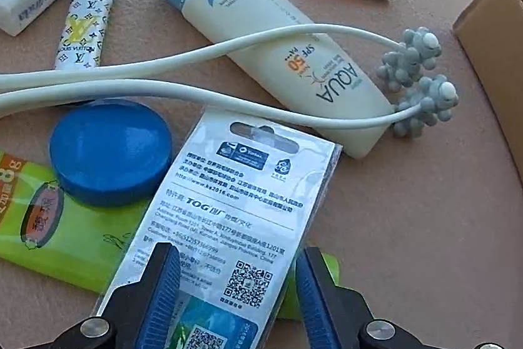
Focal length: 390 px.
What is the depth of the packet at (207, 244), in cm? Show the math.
Physical span ≈ 5.3 cm
Endpoints: (145, 217), (285, 280)
Span in pixels = √((285 − 145)² + (280 − 217)²) = 154 px
Distance from the camera = focal length × physical span ÷ span in pixels = 390 × 5.3 ÷ 154 = 13.4 cm
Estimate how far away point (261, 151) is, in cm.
14.6
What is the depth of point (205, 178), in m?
0.14
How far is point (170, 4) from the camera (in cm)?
20.3
